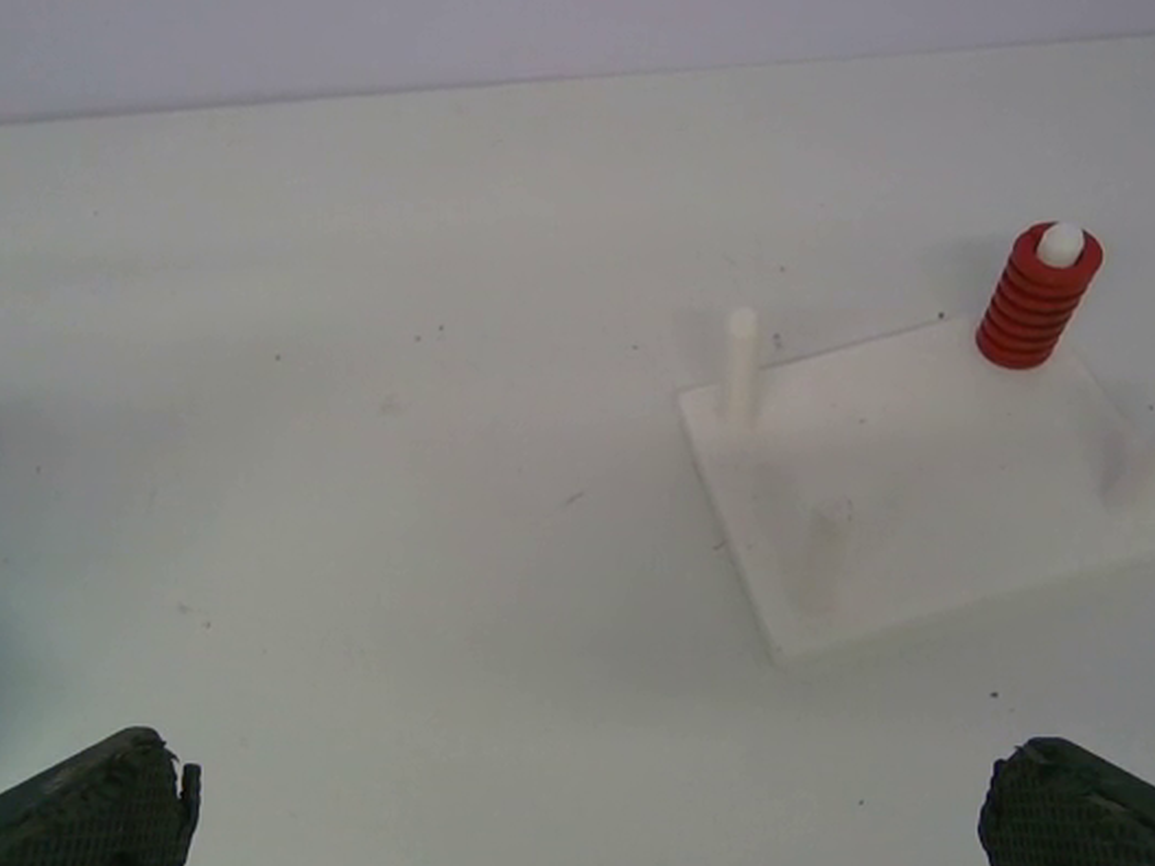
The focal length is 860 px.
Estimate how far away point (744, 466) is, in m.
0.341
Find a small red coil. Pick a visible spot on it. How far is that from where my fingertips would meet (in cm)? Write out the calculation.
Where the fingertips would meet: at (578, 781), depth ≈ 9.6 cm
Small red coil: at (1035, 302), depth ≈ 31.7 cm
Forward = object depth - fingertip depth = 31.7 - 9.6 = 22.1 cm
Right of the fingertips ≈ 17.2 cm
Down from the fingertips ≈ -10.2 cm
Straight-line distance = √(forward² + right² + down²) = √(22.1² + 17.2² + (-10.2)²) = 29.8 cm
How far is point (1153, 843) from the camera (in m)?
0.067
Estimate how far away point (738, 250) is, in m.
0.425
